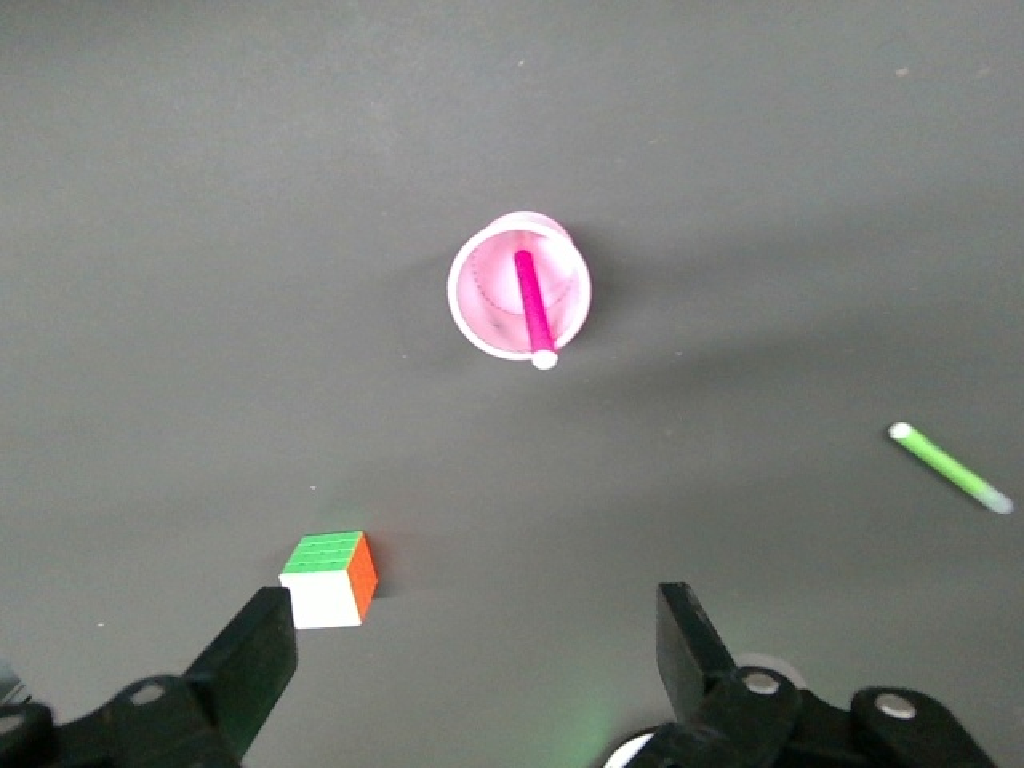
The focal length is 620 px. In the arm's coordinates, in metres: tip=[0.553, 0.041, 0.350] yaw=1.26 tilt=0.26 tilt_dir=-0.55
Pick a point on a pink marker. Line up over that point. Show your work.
Pink marker: pixel (541, 344)
Spot straight below the gripper: (525, 348)
Error right in the picture ≈ 0.012 m
Error up in the picture ≈ 0.008 m
Picture right, in the arm's axes = (cos(yaw), sin(yaw)) = (cos(1.26), sin(1.26)) = (0.306, 0.952)
Picture up, in the arm's axes = (-sin(yaw), cos(yaw)) = (-0.952, 0.306)
Move = error right · picture right + error up · picture up = 0.012 · (0.306, 0.952) + 0.008 · (-0.952, 0.306) = (-0.004, 0.014) m
Goal = tip + move = (0.553, 0.041) + (-0.004, 0.014) = (0.549, 0.055) m
Distance to move = √((-0.004)² + 0.014²) = 0.015 m
Lined up to begin with (within 0.02 m)? 0.015 < 0.02, so yes
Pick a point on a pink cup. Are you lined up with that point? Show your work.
Pink cup: pixel (485, 295)
Spot straight below the gripper: (525, 348)
Error right in the picture ≈ -0.035 m
Error up in the picture ≈ 0.020 m
Picture right, in the arm's axes = (cos(yaw), sin(yaw)) = (cos(1.26), sin(1.26)) = (0.306, 0.952)
Picture up, in the arm's axes = (-sin(yaw), cos(yaw)) = (-0.952, 0.306)
Move = error right · picture right + error up · picture up = -0.035 · (0.306, 0.952) + 0.020 · (-0.952, 0.306) = (-0.030, -0.027) m
Goal = tip + move = (0.553, 0.041) + (-0.030, -0.027) = (0.523, 0.014) m
Distance to move = √((-0.030)² + (-0.027)²) = 0.040 m
Lined up (within 0.02 m)? 0.040 ≥ 0.02, so no
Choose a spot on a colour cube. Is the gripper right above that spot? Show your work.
Colour cube: pixel (328, 575)
Spot straight below the gripper: (525, 348)
Error right in the picture ≈ -0.175 m
Error up in the picture ≈ -0.213 m
Picture right, in the arm's axes = (cos(yaw), sin(yaw)) = (cos(1.26), sin(1.26)) = (0.306, 0.952)
Picture up, in the arm's axes = (-sin(yaw), cos(yaw)) = (-0.952, 0.306)
Move = error right · picture right + error up · picture up = -0.175 · (0.306, 0.952) + (-0.213) · (-0.952, 0.306) = (0.149, -0.232) m
Goal = tip + move = (0.553, 0.041) + (0.149, -0.232) = (0.702, -0.191) m
Distance to move = √(0.149² + (-0.232)²) = 0.276 m
Lined up (within 0.02 m)? 0.276 ≥ 0.02, so no
